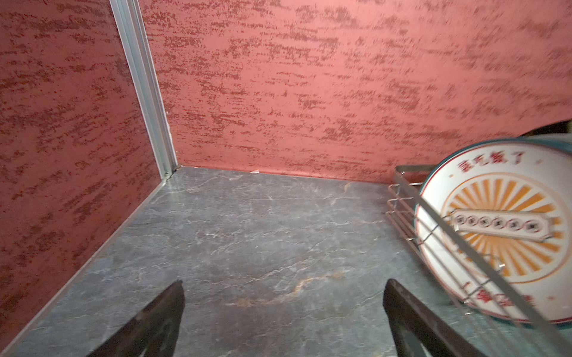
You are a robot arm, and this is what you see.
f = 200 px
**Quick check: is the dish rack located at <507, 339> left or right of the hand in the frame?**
Right.

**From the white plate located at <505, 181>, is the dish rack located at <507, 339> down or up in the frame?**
Down.

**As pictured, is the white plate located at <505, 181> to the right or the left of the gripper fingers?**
Right.

